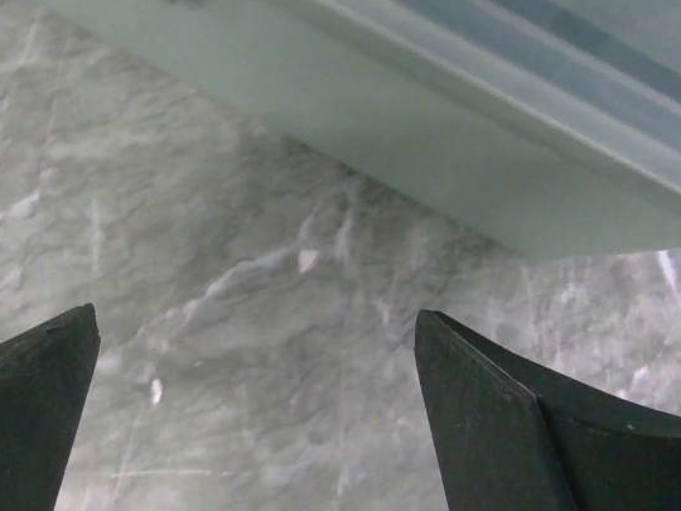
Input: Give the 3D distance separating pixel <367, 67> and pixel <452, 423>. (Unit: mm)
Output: 90
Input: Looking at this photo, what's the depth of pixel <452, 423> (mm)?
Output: 122
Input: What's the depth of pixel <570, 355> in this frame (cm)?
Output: 23.7
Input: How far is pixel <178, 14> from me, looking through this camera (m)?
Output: 0.156
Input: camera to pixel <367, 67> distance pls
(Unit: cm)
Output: 14.4
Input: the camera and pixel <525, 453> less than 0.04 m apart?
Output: No.
